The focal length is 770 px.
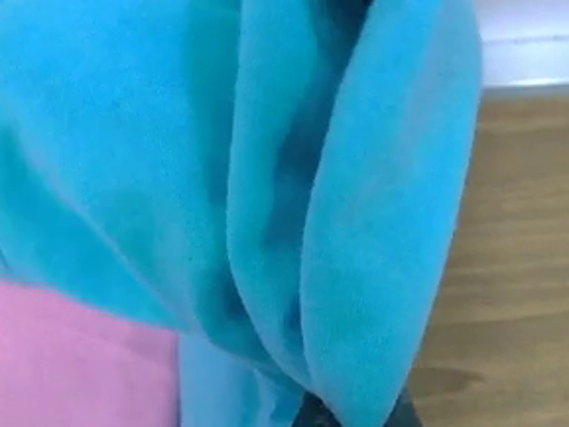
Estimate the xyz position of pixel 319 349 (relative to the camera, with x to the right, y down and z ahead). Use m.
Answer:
(0.005, 0.019, 0.110)

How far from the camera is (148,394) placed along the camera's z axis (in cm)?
27.6

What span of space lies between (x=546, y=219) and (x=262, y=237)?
22.3cm

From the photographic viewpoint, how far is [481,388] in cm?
30.4

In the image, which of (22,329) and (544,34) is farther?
(544,34)

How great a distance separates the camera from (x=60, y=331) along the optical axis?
0.958 feet

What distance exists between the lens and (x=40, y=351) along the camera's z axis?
11.54 inches

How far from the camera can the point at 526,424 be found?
29.6cm

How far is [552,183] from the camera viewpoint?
1.045 feet

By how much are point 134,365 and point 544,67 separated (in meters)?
0.210

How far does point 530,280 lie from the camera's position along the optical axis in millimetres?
311

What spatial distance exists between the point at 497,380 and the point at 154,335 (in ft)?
0.452

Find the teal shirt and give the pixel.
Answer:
[325, 168]

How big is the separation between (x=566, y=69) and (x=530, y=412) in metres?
0.147

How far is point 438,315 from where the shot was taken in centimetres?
31.7

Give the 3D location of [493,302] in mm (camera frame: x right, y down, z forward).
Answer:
(87, 36, 312)
